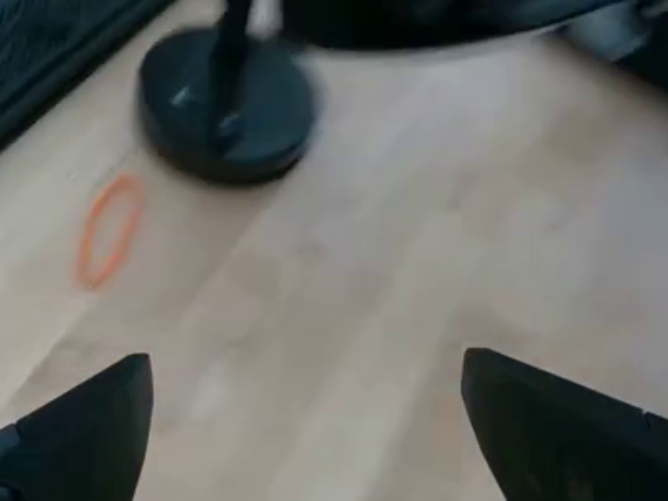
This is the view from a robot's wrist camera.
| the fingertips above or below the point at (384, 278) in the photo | below |
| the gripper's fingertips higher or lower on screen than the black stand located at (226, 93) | lower |
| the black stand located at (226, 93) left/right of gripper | left |
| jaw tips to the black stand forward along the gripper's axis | 27 centimetres |
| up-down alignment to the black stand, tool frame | up by 5 centimetres |
